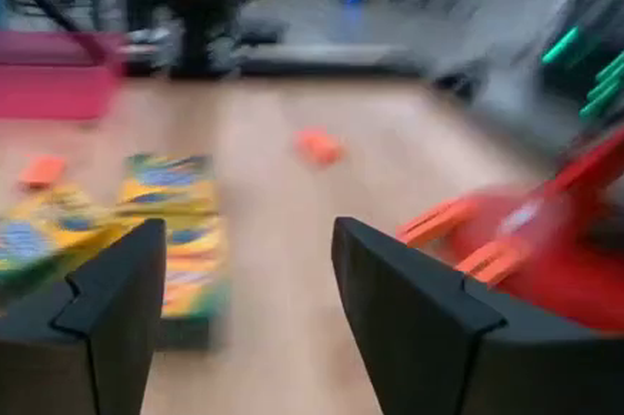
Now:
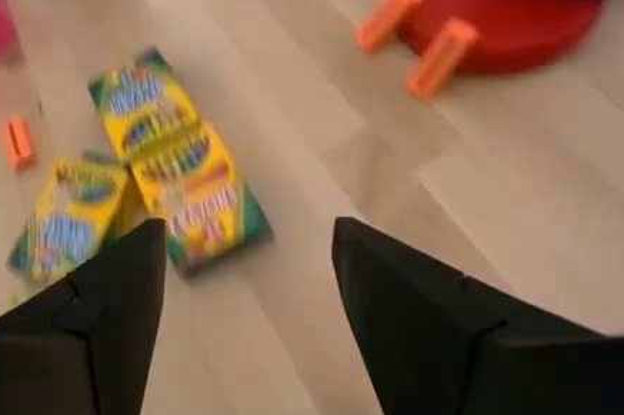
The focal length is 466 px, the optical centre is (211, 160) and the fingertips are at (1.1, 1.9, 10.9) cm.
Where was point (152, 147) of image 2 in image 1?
[153, 212]
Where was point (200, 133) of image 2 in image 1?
[208, 222]
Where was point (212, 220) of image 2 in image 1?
[172, 286]
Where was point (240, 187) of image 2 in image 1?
[217, 279]
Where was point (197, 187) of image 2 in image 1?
[174, 257]
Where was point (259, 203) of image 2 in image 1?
[230, 303]
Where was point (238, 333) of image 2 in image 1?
out of view
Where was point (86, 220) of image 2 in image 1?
[50, 236]
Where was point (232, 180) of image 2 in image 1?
[212, 269]
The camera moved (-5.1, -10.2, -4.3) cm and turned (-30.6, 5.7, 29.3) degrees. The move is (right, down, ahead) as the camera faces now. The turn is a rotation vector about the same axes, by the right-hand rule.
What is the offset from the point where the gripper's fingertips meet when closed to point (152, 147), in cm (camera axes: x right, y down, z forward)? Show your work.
Same point in image 1: (153, 212)
Lens distortion: small
Without the rotation = (153, 212) rotated by (30.6, -5.7, -29.3) degrees = (69, -1)
Disparity in y = -1 - 147 = -148 px
Pixels from centre = -1 - 160 = -161 px
Depth = (focal length * move down - pixels from centre * move ahead) / disparity = (466 * (-10.2) - (-161) * (-4.3)) / (-148) = (-4753.2 - 692.3) / (-148) = -5445.5 / (-148) = 36.8 cm
Right of the camera = (x - centre x) * depth / focal length = (152 - 211) * 36.8 / 466 = -4.7 cm
Down from the camera = (y - centre y) * depth / focal length = (147 - 160) * 36.8 / 466 = -1.0 cm
Offset = (right, down, depth) - fingertips = (-4.7, -1.0, 36.8) - (1.1, 1.9, 10.9) = (-5.8, -2.9, 25.9) cm
Between the fingers? no
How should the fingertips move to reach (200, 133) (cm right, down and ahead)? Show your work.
Same point in image 1: (208, 222)
Lens distortion: small
Without the rotation = (208, 222) rotated by (30.6, -5.7, -29.3) degrees = (127, -21)
Disparity in y = -21 - 133 = -154 px
Pixels from centre = -21 - 160 = -181 px
Depth = (focal length * move down - pixels from centre * move ahead) / disparity = (466 * (-10.2) - (-181) * (-4.3)) / (-154) = (-4753.2 - 778.3) / (-154) = -5531.5 / (-154) = 35.9 cm
Right of the camera = (x - centre x) * depth / focal length = (200 - 211) * 35.9 / 466 = -0.8 cm
Down from the camera = (y - centre y) * depth / focal length = (133 - 160) * 35.9 / 466 = -2.1 cm
Offset = (right, down, depth) - fingertips = (-0.8, -2.1, 35.9) - (1.1, 1.9, 10.9) = (-1.9, -4.0, 25.0) cm
Between the fingers? no
